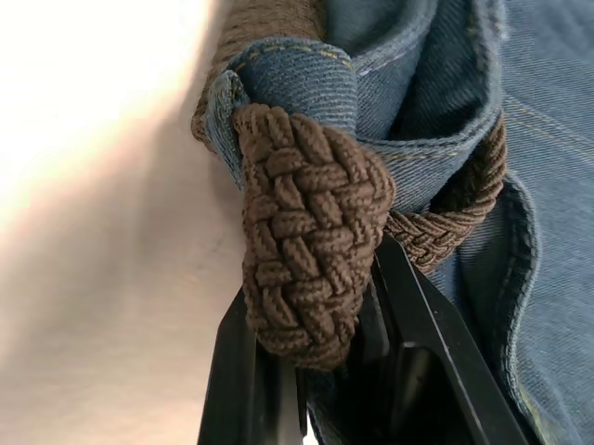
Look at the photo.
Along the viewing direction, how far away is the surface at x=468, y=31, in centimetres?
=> Around 8.3 cm
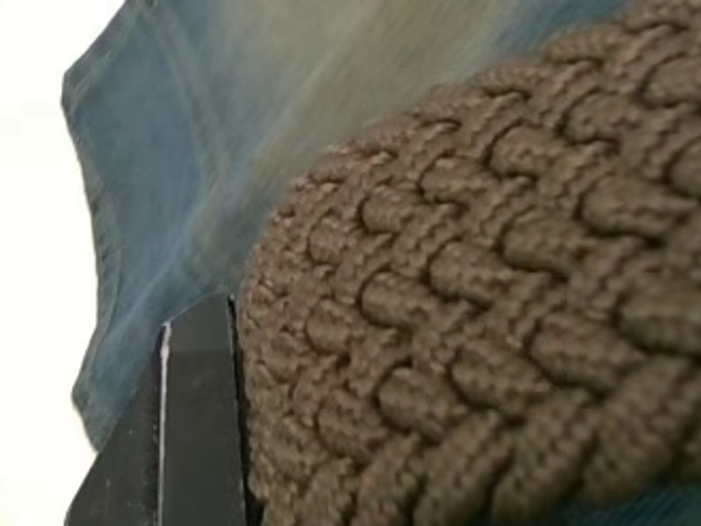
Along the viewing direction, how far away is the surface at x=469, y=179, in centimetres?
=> Around 6.3 cm
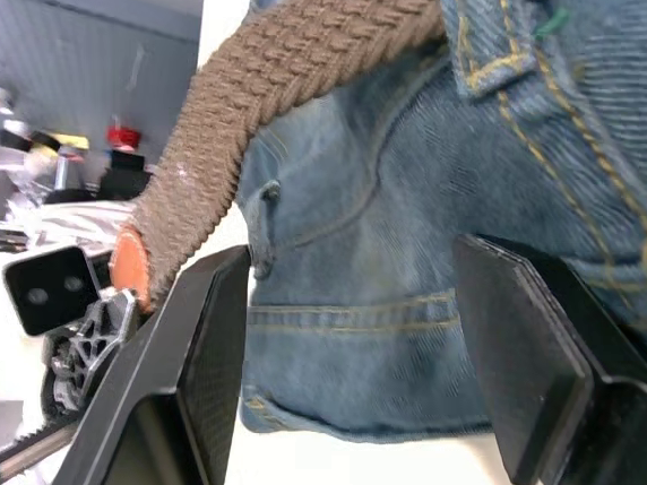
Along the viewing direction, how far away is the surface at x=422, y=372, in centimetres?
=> Around 13.5 cm
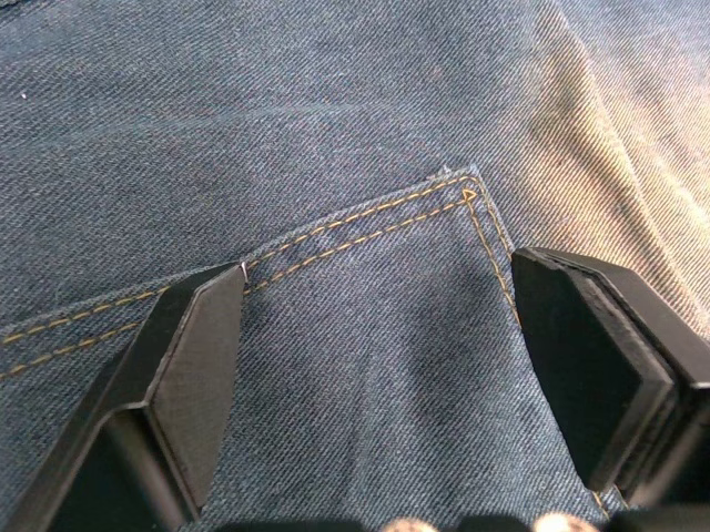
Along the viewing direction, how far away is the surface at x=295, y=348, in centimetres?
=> Around 10.0 cm
